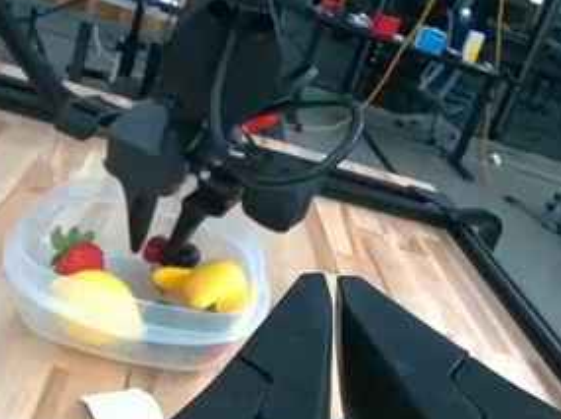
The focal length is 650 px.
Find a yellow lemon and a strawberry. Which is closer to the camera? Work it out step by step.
Yellow lemon: at (99, 296), depth: about 38.3 cm
Strawberry: at (77, 254), depth: about 42.1 cm
Depths: 38.3 < 42.1
Closer to the camera: yellow lemon
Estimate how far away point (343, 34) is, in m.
3.947
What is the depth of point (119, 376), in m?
0.386
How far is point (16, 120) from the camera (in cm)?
70.5
